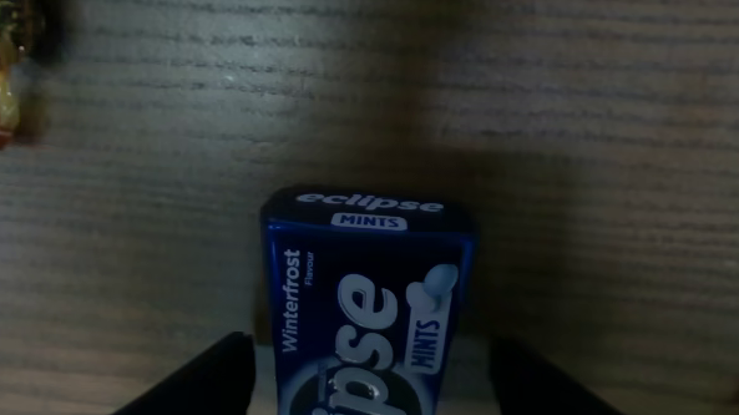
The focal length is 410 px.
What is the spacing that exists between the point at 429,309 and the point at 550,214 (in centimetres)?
3.8

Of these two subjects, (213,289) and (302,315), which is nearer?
(302,315)

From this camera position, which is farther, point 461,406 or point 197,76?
point 461,406

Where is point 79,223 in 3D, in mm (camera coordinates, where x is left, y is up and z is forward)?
(68, -4, 97)

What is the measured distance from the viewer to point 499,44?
0.263 ft

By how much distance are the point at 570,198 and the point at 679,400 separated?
0.214 feet

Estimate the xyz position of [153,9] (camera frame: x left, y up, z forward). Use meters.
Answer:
(0.043, 0.039, 0.082)

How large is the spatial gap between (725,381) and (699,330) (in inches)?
0.70

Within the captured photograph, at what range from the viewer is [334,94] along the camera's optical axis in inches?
3.34

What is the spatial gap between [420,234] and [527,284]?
41 millimetres

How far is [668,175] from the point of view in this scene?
86mm

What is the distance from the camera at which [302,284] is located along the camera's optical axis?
74 millimetres

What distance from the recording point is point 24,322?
0.349 feet

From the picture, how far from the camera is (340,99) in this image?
0.279 feet

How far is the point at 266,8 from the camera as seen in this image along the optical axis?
8.1 centimetres

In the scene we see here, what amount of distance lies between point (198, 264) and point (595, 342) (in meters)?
0.099

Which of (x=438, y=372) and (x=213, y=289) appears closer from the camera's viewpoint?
(x=438, y=372)

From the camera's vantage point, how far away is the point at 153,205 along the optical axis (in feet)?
0.310

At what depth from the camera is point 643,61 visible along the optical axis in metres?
0.079

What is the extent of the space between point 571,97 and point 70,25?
0.337 ft

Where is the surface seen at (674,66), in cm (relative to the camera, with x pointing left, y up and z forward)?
(-6.1, 2.8, 7.9)
